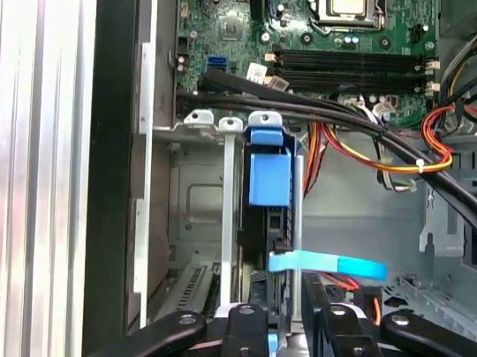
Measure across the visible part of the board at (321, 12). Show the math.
Real span ≈ 23.8 cm
Edges: (187, 12), (435, 12)
Span in the image = 435 - 187 = 248 px
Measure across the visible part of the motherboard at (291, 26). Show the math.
Real span ≈ 24.6 cm
Edges: (177, 25), (435, 29)
Span in the image = sqrt((435 - 177)^2 + (29 - 25)^2) = 258 px
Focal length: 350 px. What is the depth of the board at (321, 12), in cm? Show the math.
Distance from the camera = focal length * real span / span in the image = 350 * 23.8 / 248 = 33.6 cm
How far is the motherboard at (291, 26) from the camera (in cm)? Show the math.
Distance from the camera = focal length * real span / span in the image = 350 * 24.6 / 258 = 33.4 cm
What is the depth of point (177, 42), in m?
0.311
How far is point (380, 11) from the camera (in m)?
0.328
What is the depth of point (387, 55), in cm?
32.5
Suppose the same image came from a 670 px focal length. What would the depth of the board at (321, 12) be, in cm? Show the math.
Distance from the camera = focal length * real span / span in the image = 670 * 23.8 / 248 = 64.3 cm
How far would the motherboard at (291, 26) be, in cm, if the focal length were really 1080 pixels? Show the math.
Distance from the camera = focal length * real span / span in the image = 1080 * 24.6 / 258 = 103.0 cm
